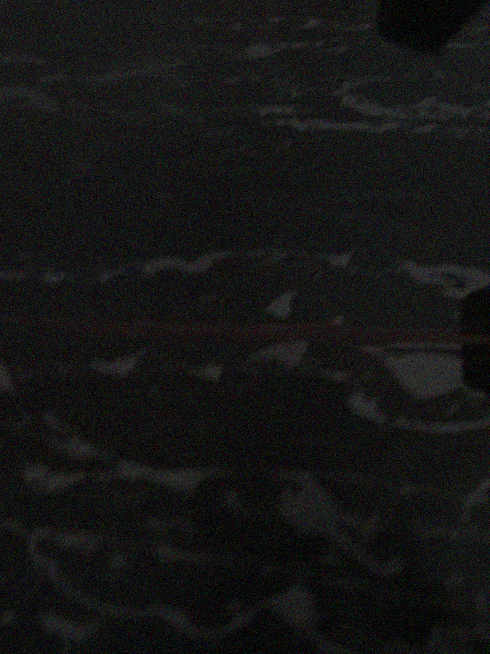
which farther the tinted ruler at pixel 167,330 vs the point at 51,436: The tinted ruler at pixel 167,330.
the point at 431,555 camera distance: 4.3 inches.
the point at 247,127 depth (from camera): 9.9 inches.
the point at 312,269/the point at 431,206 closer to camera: The point at 312,269.
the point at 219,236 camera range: 7.2 inches.
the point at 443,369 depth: 5.9 inches.
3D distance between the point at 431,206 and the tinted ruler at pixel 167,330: 4.1 inches.
